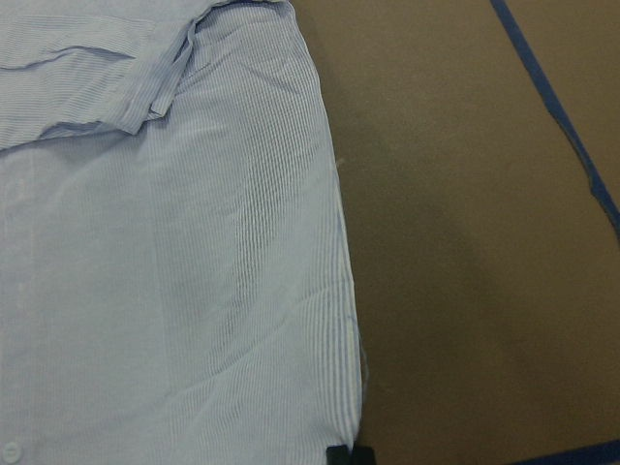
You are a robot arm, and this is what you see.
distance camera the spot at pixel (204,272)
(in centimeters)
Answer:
31.2 centimeters, roughly.
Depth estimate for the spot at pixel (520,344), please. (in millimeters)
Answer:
Maybe 259 millimeters.
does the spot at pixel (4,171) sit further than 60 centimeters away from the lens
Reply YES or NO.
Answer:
NO
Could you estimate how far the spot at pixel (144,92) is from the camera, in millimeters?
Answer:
368 millimeters.
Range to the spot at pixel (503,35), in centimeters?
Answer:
Estimated at 33.6 centimeters.
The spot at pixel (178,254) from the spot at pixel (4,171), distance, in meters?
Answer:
It's about 0.191 meters.
